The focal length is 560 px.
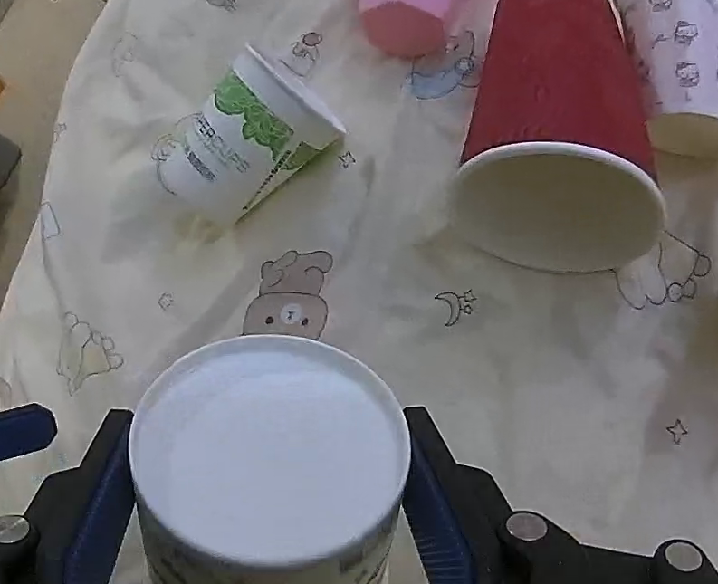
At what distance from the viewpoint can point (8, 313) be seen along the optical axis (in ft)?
1.089

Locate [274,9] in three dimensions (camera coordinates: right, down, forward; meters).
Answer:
(-0.052, -0.194, 0.345)

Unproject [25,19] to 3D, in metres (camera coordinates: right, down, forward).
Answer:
(-1.331, -1.139, 1.795)

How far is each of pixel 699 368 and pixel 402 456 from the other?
6.49 inches

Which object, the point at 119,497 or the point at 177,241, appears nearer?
the point at 119,497

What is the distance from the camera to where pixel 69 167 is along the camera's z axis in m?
0.321

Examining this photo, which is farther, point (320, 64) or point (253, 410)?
point (320, 64)

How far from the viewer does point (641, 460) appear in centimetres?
19.5

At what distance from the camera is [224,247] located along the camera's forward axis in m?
0.304

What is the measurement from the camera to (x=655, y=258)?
0.719 feet

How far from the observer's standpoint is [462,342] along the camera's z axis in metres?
0.237

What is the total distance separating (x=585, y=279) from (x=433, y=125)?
4.33 inches

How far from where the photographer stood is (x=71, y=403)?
11.02 inches

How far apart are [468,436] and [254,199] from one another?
161 millimetres

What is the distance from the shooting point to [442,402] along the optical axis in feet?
0.753

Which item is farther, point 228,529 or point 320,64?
point 320,64

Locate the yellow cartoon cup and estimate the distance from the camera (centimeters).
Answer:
(268, 493), 8.8 centimeters

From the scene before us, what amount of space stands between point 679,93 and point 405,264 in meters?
0.146
